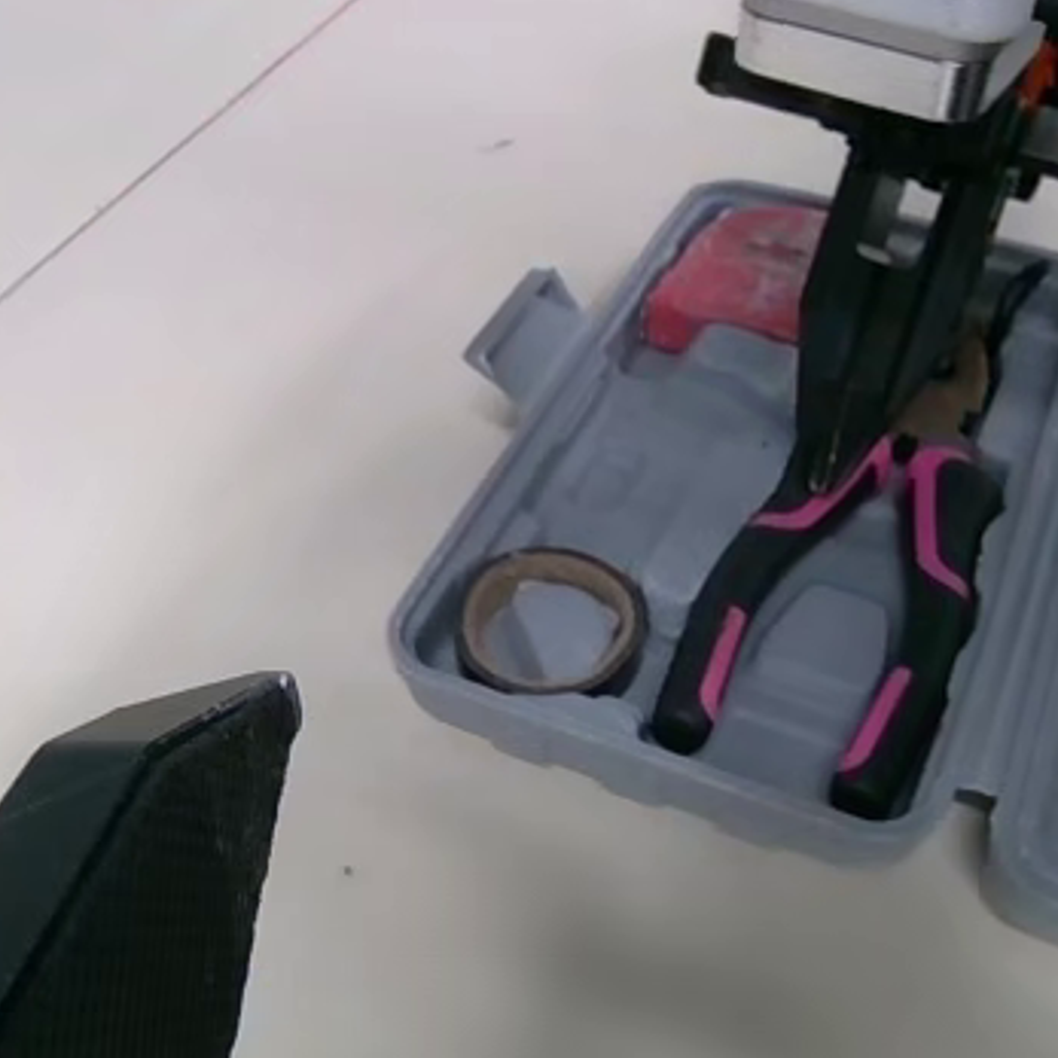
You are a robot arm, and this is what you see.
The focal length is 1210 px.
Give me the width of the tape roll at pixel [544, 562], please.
approx. 1.6 inches
